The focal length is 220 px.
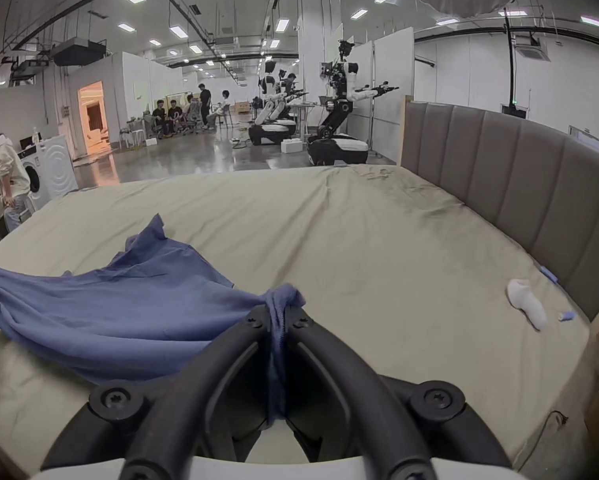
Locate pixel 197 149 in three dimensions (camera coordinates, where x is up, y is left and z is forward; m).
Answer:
(1.712, 1.949, 3.769)

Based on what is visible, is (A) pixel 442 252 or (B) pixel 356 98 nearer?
(A) pixel 442 252

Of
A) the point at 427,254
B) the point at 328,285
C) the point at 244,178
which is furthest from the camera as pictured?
the point at 244,178

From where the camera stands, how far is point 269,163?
9.169 ft

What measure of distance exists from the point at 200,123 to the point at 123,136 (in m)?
2.463

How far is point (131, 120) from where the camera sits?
470.4 cm

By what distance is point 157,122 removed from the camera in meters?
5.181

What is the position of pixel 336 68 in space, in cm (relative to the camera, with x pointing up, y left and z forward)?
(183.6, -45.4, 195.6)

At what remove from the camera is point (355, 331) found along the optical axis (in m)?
0.314

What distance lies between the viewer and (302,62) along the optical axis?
15.208 feet

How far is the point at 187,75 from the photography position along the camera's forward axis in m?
5.450

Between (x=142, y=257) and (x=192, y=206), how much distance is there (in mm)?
293

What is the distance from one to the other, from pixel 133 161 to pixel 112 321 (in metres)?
4.600

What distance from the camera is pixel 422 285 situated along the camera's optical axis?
38.9 centimetres

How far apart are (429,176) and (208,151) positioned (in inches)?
145.83

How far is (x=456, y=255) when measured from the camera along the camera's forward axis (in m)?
0.457

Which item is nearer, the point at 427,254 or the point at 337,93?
the point at 427,254

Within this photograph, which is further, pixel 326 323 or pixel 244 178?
pixel 244 178

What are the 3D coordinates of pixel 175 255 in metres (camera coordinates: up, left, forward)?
(-0.036, 0.243, 0.396)

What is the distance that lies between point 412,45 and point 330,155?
1664mm

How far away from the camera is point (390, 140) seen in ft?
8.869

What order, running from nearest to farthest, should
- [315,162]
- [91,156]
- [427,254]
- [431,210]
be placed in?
1. [427,254]
2. [431,210]
3. [315,162]
4. [91,156]

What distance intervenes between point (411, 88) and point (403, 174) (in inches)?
74.31
